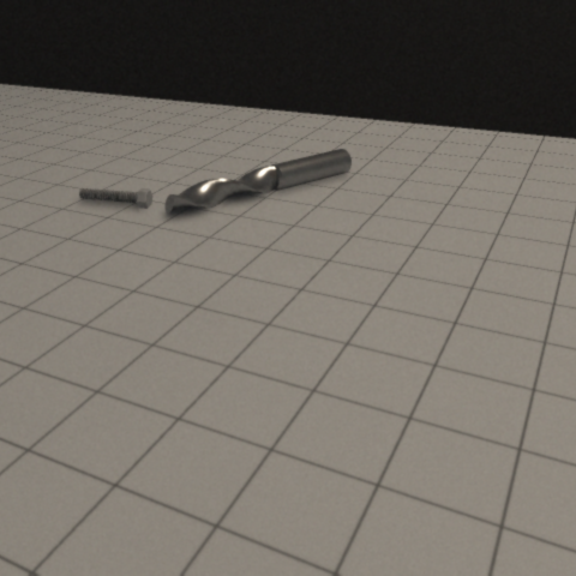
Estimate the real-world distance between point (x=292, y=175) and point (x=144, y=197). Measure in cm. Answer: 6.9 centimeters
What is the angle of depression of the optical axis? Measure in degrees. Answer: 28 degrees
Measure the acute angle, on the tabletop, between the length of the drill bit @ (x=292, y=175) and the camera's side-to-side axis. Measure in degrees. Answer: 38 degrees
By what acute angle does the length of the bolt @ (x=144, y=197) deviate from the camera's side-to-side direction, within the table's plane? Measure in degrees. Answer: 12 degrees
